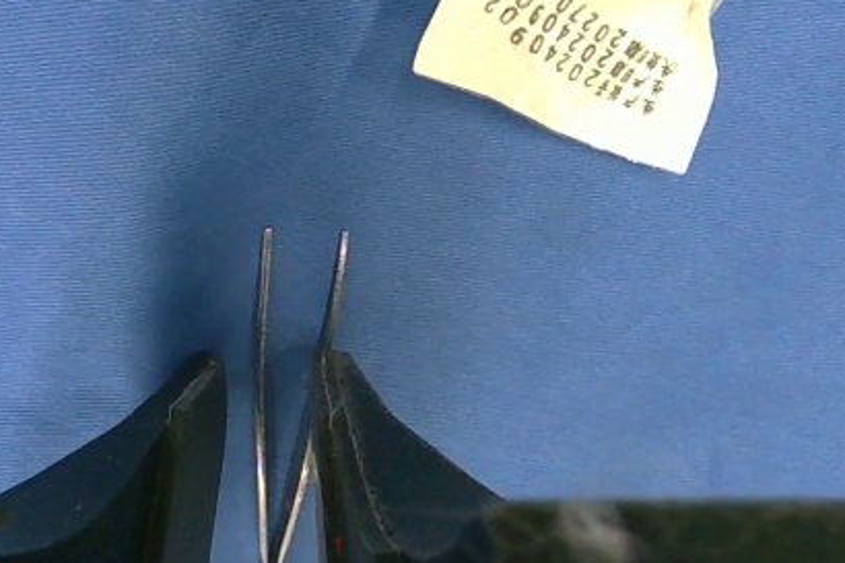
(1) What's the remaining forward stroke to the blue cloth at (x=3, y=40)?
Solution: 30 millimeters.
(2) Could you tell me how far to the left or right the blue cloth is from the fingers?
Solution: 41 millimeters left.
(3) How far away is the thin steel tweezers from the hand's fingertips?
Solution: 44 millimeters.
